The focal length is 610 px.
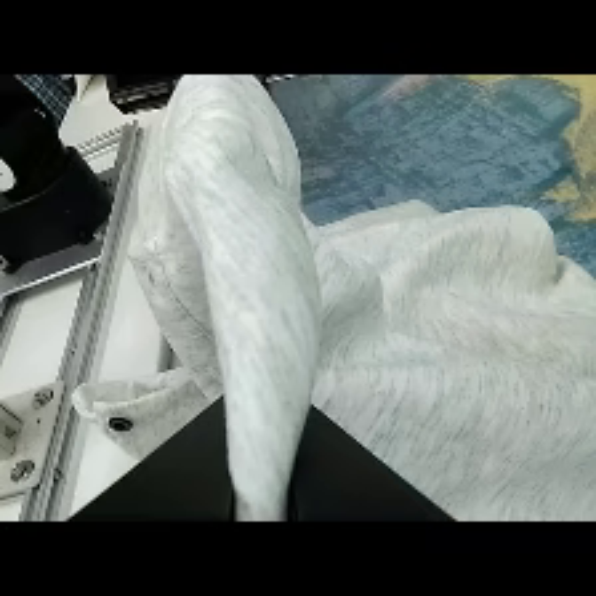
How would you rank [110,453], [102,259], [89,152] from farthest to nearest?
[89,152], [102,259], [110,453]

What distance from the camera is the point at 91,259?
69.3 cm

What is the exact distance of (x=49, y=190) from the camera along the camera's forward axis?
2.212 feet

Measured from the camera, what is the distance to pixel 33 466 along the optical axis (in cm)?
49.3

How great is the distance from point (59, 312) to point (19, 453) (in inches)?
8.27

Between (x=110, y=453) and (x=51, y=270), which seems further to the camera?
(x=51, y=270)

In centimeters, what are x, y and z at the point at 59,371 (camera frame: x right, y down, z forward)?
(-19.3, 3.9, 59.1)

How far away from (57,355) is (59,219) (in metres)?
0.17

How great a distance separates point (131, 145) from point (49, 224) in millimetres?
215

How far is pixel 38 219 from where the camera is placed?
697 millimetres

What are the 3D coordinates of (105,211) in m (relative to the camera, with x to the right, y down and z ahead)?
(-0.185, -0.144, 0.736)

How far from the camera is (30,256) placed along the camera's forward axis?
0.75 meters

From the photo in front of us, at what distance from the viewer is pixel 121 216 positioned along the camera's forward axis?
740 millimetres

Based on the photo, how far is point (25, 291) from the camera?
74.3cm

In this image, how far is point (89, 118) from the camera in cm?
104.1

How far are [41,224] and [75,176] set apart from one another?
0.225 ft

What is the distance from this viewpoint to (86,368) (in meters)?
0.58

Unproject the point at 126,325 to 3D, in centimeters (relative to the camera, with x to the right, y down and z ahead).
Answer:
(-13.0, -0.5, 60.1)

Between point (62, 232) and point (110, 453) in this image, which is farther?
point (62, 232)

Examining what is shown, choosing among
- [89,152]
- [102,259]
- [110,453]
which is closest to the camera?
[110,453]

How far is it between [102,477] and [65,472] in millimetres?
38

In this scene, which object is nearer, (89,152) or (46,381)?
(46,381)

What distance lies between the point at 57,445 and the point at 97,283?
0.22 meters
